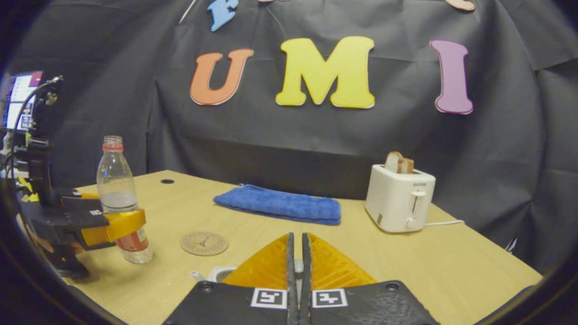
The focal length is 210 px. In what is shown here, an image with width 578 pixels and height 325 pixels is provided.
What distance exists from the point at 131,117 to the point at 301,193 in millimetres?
929

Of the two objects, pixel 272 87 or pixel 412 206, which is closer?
pixel 412 206

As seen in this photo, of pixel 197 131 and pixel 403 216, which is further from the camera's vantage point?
pixel 197 131

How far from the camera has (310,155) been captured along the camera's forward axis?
0.746m

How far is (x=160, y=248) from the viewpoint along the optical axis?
29.6 cm

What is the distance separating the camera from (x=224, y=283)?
0.083 meters

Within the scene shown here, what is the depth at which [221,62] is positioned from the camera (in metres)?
0.864

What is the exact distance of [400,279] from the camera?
0.850ft

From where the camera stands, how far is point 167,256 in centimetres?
27.6

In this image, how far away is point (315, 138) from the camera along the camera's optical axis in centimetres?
73.4

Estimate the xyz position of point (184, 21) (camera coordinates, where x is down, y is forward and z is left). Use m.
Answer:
(-0.988, 0.905, 0.660)

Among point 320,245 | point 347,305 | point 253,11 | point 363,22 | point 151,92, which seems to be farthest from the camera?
point 151,92

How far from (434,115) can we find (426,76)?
0.163 meters

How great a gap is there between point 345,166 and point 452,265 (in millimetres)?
511

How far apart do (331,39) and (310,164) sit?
554 mm

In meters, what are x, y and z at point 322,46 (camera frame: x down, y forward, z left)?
(-0.504, 0.692, -0.128)

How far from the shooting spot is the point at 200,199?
0.588m

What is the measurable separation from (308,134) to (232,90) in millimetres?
407

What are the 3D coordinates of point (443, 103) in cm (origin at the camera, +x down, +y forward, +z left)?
(-22.9, 55.4, -52.9)

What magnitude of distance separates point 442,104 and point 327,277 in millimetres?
749

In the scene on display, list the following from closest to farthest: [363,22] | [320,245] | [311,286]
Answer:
[311,286], [320,245], [363,22]

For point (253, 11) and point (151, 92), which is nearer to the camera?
point (253, 11)

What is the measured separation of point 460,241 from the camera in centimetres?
34.8
